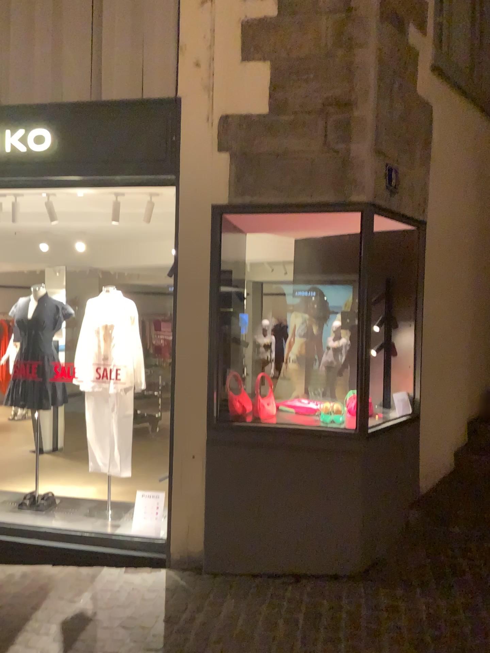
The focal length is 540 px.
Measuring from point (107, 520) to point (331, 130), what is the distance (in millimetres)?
3096

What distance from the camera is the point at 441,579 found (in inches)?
122

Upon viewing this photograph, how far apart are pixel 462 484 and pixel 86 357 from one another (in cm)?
305

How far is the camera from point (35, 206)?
13.4 feet

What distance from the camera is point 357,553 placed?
3.38 m

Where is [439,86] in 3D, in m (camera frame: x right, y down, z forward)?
(1.50, -1.79, 4.20)

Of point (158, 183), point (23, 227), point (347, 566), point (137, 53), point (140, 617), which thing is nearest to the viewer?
point (140, 617)

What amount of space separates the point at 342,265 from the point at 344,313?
18.0 inches

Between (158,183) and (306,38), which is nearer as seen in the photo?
(306,38)

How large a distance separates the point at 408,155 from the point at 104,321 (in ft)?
8.17

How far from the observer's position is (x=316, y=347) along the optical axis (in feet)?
15.6

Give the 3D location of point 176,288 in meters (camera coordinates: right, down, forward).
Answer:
(-0.45, -0.21, 3.62)

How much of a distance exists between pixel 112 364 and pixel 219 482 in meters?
1.24

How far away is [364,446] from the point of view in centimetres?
343

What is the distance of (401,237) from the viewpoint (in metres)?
3.99

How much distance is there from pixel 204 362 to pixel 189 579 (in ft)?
4.41

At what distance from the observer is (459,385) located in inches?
183

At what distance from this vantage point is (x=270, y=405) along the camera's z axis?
3.73m

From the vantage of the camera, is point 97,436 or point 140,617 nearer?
point 140,617

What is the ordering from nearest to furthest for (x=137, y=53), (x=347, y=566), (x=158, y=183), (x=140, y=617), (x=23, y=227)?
(x=140, y=617) < (x=347, y=566) < (x=158, y=183) < (x=137, y=53) < (x=23, y=227)

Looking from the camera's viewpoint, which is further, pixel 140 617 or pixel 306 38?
pixel 306 38

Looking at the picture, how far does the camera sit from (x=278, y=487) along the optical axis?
344 centimetres

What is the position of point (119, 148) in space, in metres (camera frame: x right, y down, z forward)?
(-0.83, -1.14, 3.64)
